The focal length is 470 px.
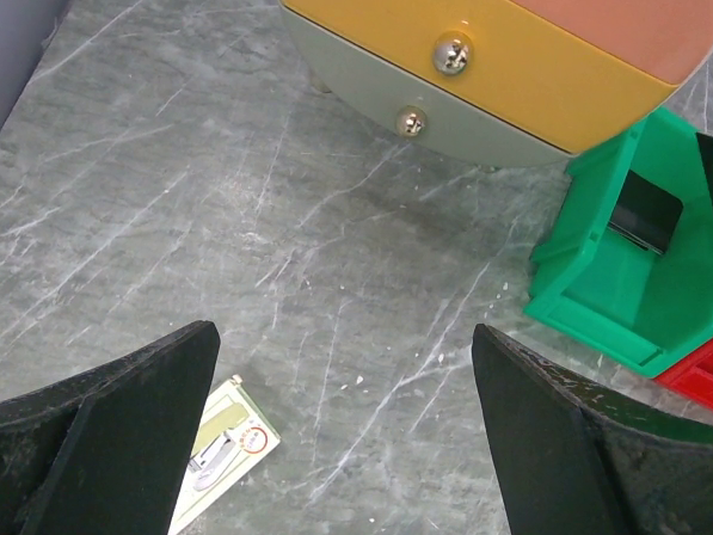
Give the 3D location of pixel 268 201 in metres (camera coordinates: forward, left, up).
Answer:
(0.369, 0.069, 0.052)

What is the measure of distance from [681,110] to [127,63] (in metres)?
0.506

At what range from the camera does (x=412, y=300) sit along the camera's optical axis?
0.374m

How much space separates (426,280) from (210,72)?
0.242 meters

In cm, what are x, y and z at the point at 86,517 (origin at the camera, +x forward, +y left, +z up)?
(8.3, 4.9, -4.5)

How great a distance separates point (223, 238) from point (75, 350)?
12.9cm

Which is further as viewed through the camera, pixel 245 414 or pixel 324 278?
pixel 324 278

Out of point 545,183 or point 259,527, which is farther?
point 545,183

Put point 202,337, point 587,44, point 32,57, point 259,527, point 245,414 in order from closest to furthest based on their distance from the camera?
point 202,337
point 587,44
point 245,414
point 259,527
point 32,57

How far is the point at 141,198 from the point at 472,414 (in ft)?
0.997

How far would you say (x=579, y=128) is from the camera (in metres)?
0.286

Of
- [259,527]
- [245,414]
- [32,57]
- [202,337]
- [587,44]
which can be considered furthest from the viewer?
[32,57]

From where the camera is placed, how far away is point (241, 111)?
37.8cm

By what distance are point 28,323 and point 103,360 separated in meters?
0.057

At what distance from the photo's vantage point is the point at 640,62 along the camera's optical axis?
0.230 meters

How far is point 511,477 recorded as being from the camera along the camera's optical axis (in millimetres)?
118

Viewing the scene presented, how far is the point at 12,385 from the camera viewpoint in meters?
0.316

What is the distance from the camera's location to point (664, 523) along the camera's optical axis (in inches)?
2.41

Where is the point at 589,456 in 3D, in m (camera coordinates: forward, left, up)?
(0.080, -0.041, -0.033)

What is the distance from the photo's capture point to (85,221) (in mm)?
343

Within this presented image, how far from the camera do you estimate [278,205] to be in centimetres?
36.9

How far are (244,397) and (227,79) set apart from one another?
251 millimetres
